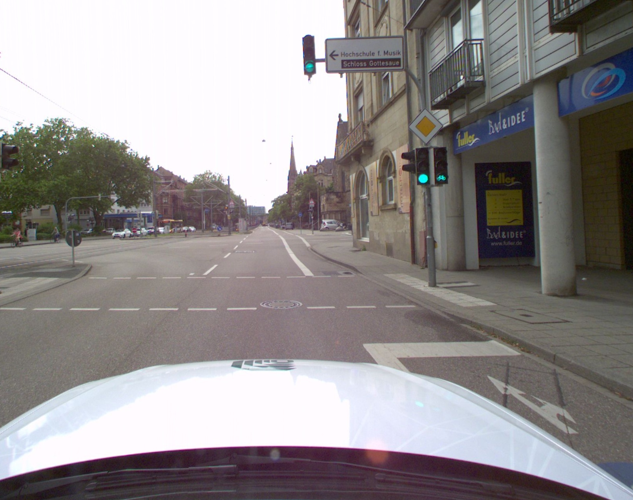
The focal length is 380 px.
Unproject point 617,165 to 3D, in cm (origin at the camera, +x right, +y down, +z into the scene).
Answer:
(742, -218, 1075)

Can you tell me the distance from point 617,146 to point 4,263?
20.9 metres

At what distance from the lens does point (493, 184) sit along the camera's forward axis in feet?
37.8

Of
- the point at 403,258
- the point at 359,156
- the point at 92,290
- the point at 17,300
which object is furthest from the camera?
the point at 359,156

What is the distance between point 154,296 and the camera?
7447 mm

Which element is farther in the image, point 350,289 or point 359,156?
point 359,156

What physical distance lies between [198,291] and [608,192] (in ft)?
35.0

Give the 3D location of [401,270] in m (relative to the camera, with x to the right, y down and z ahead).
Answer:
(2.31, 0.55, 11.49)

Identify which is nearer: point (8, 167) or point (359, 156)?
point (8, 167)

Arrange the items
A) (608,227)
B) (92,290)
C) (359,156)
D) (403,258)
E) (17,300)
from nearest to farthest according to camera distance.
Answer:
(17,300) < (92,290) < (608,227) < (403,258) < (359,156)

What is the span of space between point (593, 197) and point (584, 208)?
0.37 metres

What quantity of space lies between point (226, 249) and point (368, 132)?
1072 centimetres

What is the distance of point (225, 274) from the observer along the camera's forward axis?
11.0 metres

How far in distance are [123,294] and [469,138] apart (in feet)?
30.1

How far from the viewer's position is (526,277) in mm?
9746

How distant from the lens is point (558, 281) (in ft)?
25.1

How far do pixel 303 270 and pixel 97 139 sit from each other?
62.5 m

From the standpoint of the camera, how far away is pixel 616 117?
10.6 metres

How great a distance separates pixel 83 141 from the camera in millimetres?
59447

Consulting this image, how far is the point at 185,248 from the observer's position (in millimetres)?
22588

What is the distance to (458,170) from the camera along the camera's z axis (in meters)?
11.1

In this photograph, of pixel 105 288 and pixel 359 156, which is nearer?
pixel 105 288

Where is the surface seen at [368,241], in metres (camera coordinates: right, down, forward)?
(2.21, -0.41, 17.90)
